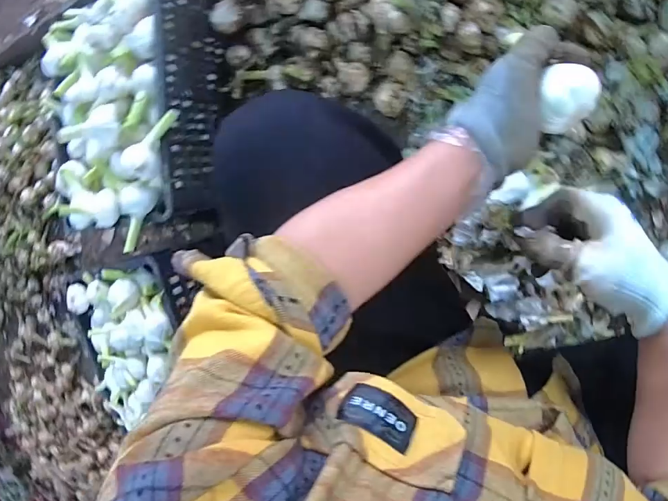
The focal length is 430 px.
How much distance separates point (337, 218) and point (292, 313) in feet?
0.222

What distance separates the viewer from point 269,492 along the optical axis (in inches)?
6.77

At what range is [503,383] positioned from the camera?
0.340 meters

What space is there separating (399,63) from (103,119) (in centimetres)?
45.3

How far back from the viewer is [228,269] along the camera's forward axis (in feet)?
0.844

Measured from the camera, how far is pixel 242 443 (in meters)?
0.181

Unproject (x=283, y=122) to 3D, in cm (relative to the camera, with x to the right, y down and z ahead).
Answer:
(-3.8, -9.5, 30.7)

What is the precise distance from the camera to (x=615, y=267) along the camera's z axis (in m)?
0.242

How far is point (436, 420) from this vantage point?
0.778 feet

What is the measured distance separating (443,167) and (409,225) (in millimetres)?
46

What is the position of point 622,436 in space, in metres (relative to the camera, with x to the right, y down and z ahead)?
(0.263, 0.169, 0.297)

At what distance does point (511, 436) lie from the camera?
24.8 cm

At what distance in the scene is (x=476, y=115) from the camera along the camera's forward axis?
10.73 inches

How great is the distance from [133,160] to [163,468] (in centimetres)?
48.9

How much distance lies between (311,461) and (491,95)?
25.9 centimetres

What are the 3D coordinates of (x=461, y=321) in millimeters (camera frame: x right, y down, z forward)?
(118, 66, 381)

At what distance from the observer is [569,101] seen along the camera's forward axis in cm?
25.2

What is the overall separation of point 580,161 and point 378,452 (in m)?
0.544
